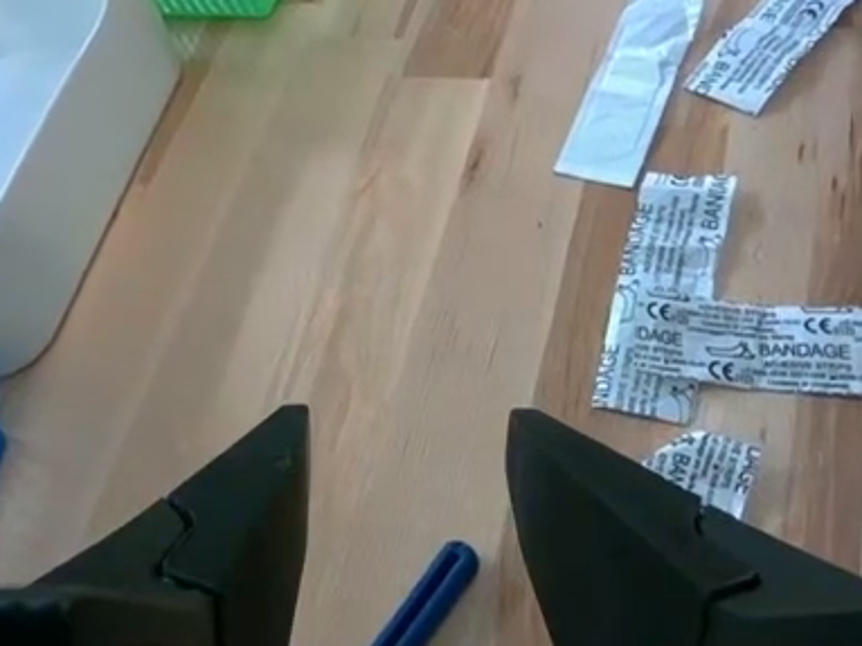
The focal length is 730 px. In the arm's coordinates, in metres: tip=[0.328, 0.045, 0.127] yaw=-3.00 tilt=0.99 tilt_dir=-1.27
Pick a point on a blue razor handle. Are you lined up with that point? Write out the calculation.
Blue razor handle: pixel (410, 624)
Spot straight below the gripper: (482, 635)
Gap right in the image ≈ -0.019 m
Gap up in the image ≈ 0.003 m
Image right, in the arm's axes = (cos(yaw), sin(yaw)) = (cos(-3.00), sin(-3.00)) = (-0.990, -0.141)
Image up, in the arm's axes = (-sin(yaw), cos(yaw)) = (0.141, -0.990)
Move = gap right · image right + gap up · image up = -0.019 · (-0.990, -0.141) + 0.003 · (0.141, -0.990) = (0.019, 0.000) m
New position = tip + move = (0.328, 0.045) + (0.019, 0.000) = (0.347, 0.045) m
Length of the move = √(0.019² + 0.000²) = 0.019 m
Lined up (within 0.02 m)? 0.019 < 0.02, so yes
